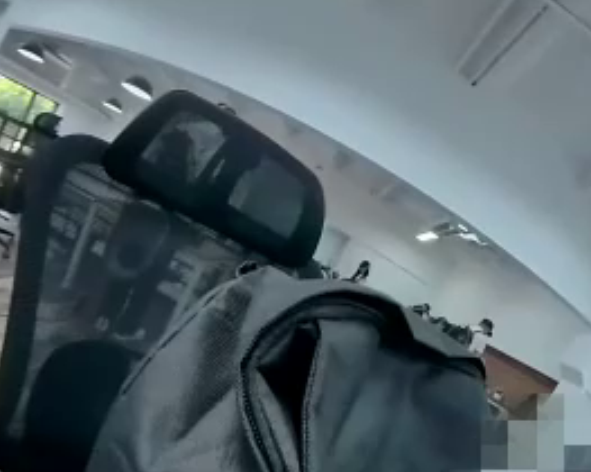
distance from camera to the point at 142,295 - 1.6 feet
nearer item, the point at 562,234 vs the point at 3,239 - the point at 3,239
straight-line distance the point at 216,196 to the point at 562,234 - 11.6 feet
more remote of the point at 216,196 and the point at 450,124 - the point at 450,124
measured distance the point at 3,239 to the point at 450,124 - 12.6 feet
the point at 25,133 or the point at 250,104 in front - the point at 25,133
